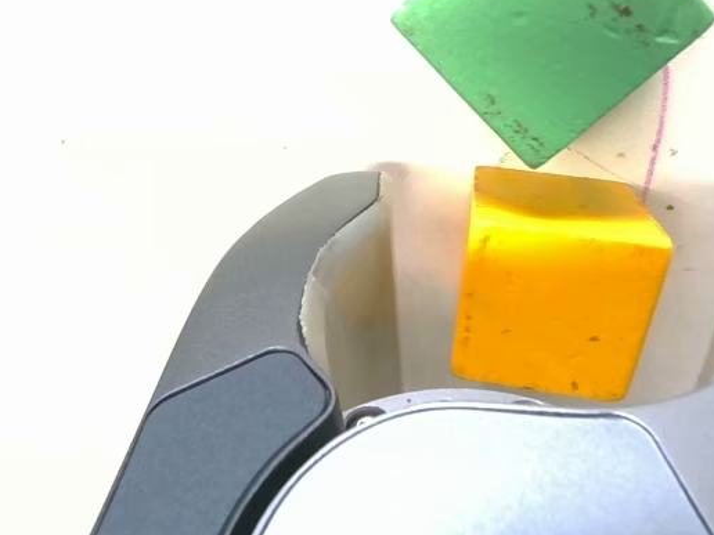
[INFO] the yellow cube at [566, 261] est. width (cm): 4.0
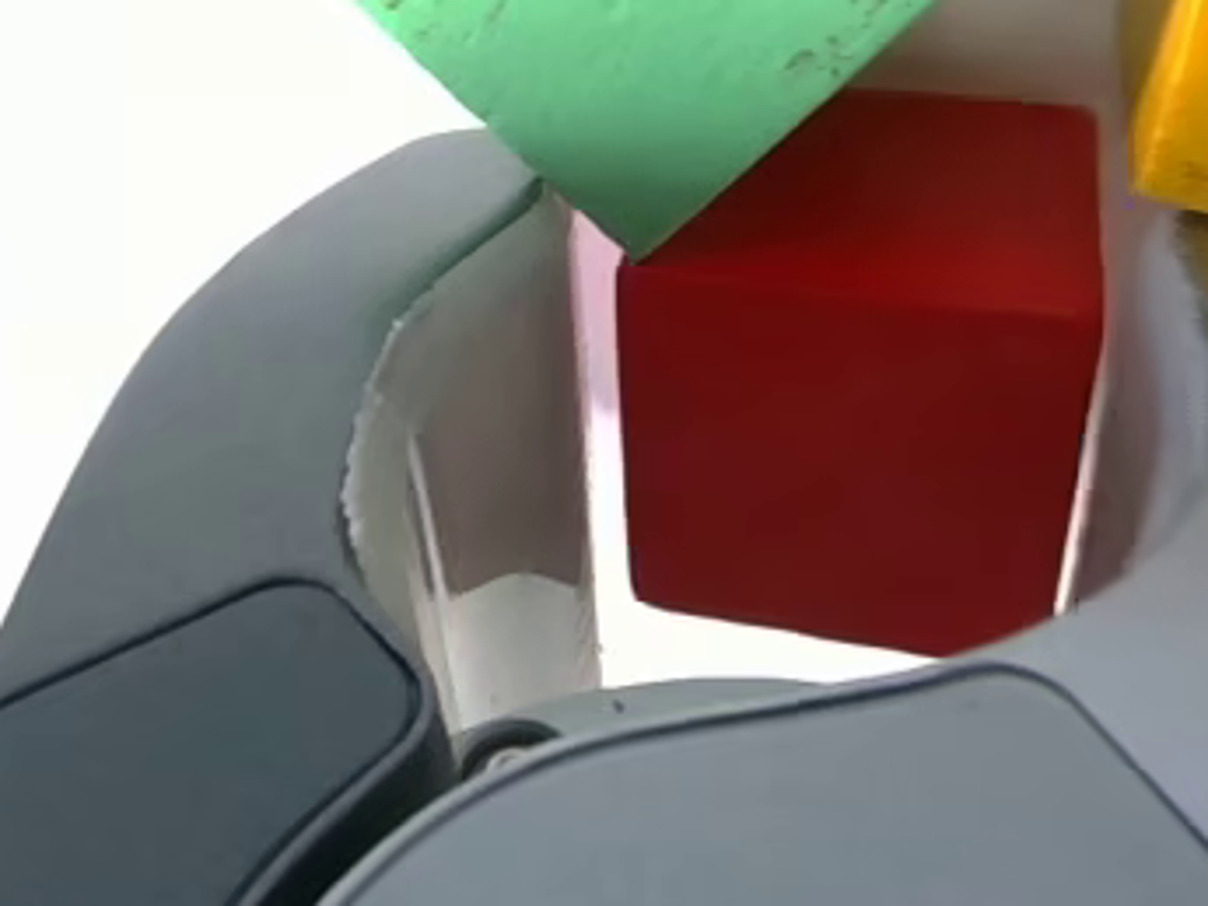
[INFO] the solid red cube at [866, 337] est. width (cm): 3.7
